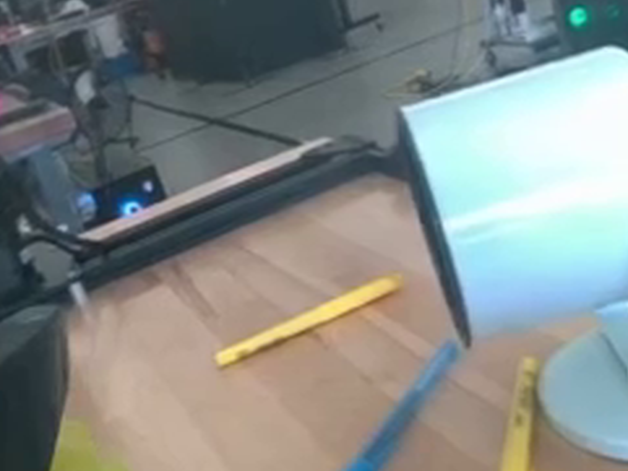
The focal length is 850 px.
The depth of pixel (x=592, y=373) is 422 millimeters.
Pixel (x=613, y=342) sits 429 millimeters from the camera.
The z-distance from the camera to pixel (x=280, y=225) is 797 millimeters.
Of pixel (x=480, y=363) and pixel (x=92, y=378), the shallower in depth is pixel (x=480, y=363).
The estimated depth of pixel (x=48, y=22) from the camera is 4436 millimeters.
